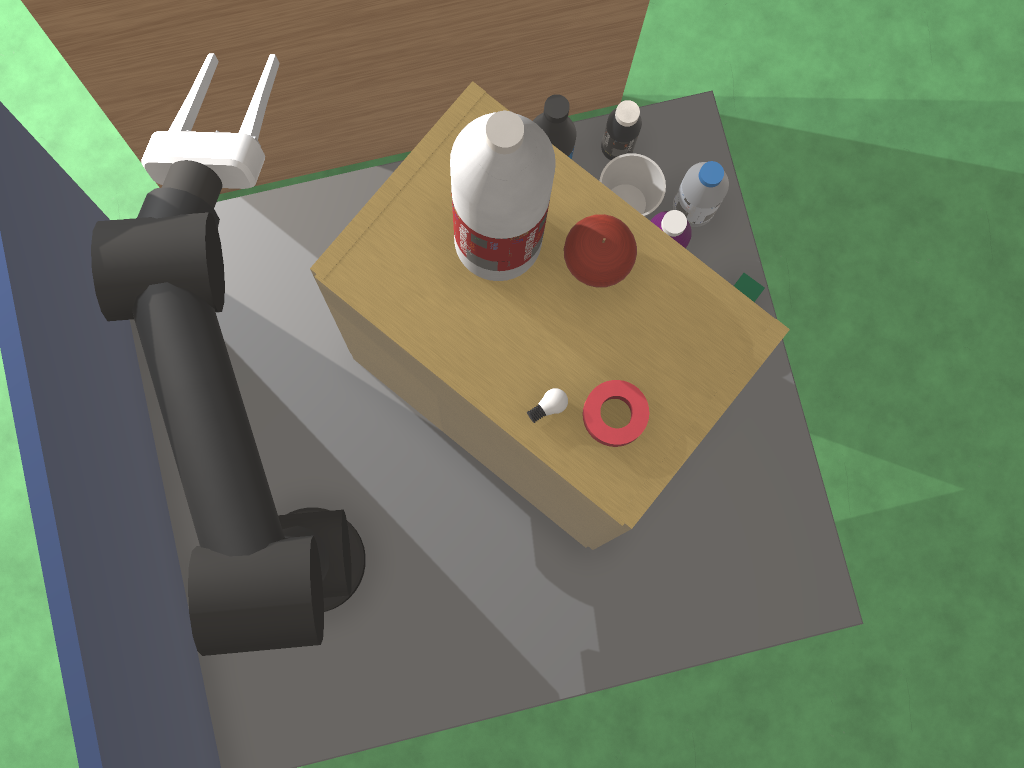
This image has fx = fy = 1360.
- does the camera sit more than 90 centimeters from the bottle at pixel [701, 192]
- yes
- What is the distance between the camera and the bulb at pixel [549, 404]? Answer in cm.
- Roughly 131 centimeters.
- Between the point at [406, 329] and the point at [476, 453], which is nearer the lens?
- That would be the point at [406, 329].
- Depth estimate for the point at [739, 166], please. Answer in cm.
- It's about 257 centimeters away.
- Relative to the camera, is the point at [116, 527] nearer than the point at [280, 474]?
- yes
